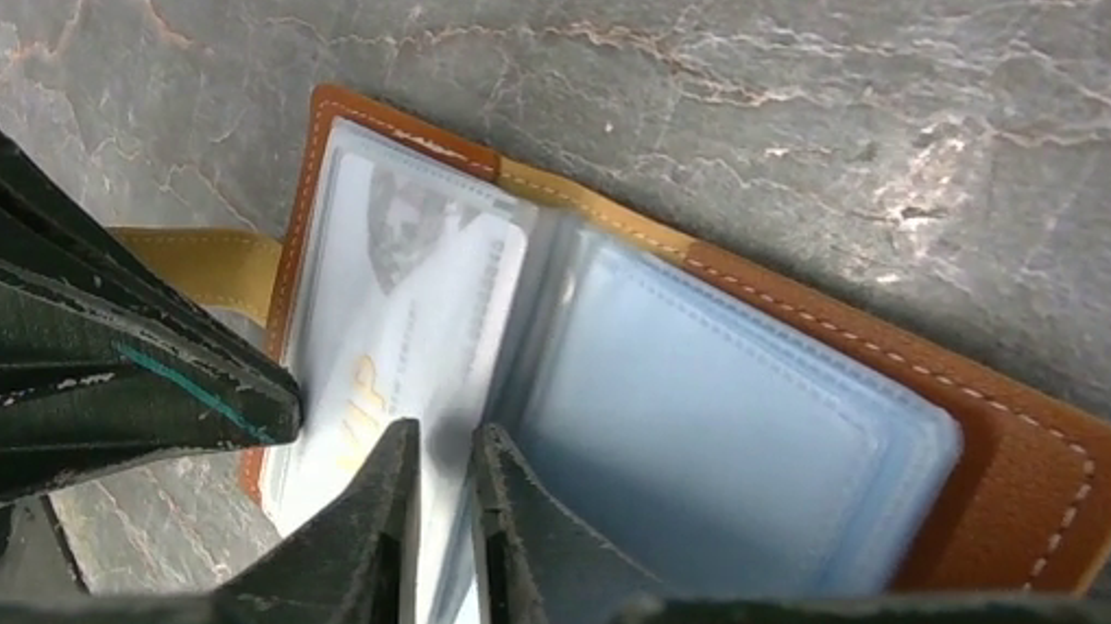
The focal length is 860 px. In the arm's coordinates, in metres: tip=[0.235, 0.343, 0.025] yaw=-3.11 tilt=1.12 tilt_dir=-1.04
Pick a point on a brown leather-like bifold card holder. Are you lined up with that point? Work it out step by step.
Brown leather-like bifold card holder: at (1042, 492)
Going straight down, the gripper lands at: (466, 439)
Offset right in the picture: about 0.087 m
Offset up in the picture: about -0.001 m
Picture right, in the arm's axes = (cos(yaw), sin(yaw)) = (cos(-3.11), sin(-3.11)) = (-1.000, -0.032)
Picture up, in the arm's axes = (-sin(yaw), cos(yaw)) = (0.032, -1.000)
Move = offset right * picture right + offset up * picture up = 0.087 * (-1.000, -0.032) + (-0.001) * (0.032, -1.000) = (-0.087, -0.002) m
Target = tip + move = (0.235, 0.343) + (-0.087, -0.002) = (0.148, 0.341) m
Distance to move = sqrt((-0.087)^2 + (-0.002)^2) = 0.087 m
Lined up (within 0.02 m)? 0.087 >= 0.02, so no
